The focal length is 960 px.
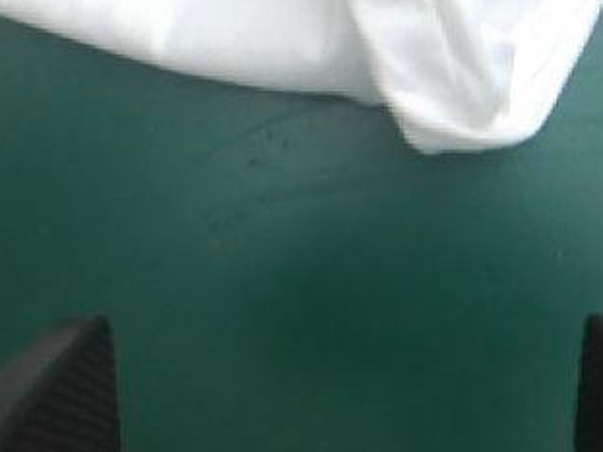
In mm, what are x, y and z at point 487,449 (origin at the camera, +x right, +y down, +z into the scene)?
(39, 46, 203)

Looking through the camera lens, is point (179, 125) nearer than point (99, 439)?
No

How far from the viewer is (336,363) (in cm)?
20.6

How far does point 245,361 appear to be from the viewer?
0.209 meters

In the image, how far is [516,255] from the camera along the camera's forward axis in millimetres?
199

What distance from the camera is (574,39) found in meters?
0.188

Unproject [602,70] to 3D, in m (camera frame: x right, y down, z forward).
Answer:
(0.062, -0.032, 0.194)

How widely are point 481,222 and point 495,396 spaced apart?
3.6 cm

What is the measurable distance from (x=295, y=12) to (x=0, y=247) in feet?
0.271

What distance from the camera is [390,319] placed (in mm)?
204

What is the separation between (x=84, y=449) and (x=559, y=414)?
118 mm

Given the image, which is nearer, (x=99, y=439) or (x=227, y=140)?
(x=99, y=439)

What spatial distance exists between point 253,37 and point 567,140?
69mm

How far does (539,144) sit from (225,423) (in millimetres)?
89

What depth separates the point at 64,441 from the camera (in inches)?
4.15

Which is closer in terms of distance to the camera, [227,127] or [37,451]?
[37,451]

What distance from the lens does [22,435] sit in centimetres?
9.4

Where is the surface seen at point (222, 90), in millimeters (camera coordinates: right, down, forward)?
(-17, -29, 205)

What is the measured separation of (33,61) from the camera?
0.688 feet

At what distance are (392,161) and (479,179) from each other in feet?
0.061

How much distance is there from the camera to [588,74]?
194 millimetres
